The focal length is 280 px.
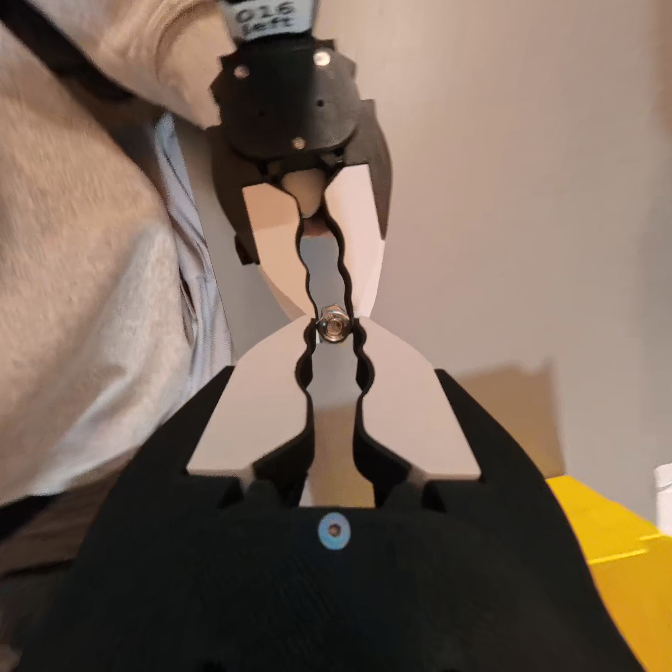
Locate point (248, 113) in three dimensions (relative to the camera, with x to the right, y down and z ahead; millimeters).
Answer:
(-44, -112, 142)

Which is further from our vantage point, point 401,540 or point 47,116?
point 47,116

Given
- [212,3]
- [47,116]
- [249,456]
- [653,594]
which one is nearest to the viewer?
[249,456]

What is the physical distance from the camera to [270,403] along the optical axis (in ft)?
0.268

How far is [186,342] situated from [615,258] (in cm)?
45.0

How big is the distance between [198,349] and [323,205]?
0.874 ft

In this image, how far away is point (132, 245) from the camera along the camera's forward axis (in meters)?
0.244

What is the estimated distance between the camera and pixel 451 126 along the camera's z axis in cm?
26.3

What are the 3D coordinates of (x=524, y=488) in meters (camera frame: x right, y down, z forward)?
(0.041, 0.033, 0.062)

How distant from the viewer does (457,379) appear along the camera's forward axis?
305mm

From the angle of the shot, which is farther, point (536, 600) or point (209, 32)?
point (209, 32)

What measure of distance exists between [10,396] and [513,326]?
1.311ft

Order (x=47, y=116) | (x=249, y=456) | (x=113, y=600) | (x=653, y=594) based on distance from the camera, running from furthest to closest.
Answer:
1. (x=653, y=594)
2. (x=47, y=116)
3. (x=249, y=456)
4. (x=113, y=600)

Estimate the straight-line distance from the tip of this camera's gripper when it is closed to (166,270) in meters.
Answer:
0.218

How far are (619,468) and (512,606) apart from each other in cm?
43.4

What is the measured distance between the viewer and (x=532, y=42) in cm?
25.4

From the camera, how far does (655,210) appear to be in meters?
0.282

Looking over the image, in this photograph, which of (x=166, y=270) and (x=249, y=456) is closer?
(x=249, y=456)

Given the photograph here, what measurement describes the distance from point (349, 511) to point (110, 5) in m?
0.313

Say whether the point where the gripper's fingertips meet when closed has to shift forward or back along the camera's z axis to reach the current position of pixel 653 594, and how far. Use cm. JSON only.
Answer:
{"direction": "forward", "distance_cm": 11.0}

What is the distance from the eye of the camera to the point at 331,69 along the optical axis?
0.142 meters

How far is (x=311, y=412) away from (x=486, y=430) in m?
0.047

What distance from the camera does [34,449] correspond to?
0.187 meters

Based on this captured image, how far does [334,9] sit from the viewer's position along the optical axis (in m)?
0.244

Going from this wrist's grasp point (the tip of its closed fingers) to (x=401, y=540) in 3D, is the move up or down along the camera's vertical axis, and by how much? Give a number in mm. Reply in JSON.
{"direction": "down", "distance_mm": 43}

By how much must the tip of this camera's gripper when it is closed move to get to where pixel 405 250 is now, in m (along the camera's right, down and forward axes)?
(0.069, -0.078, 0.134)

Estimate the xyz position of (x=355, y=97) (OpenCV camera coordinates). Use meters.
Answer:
(0.010, -0.122, 0.144)
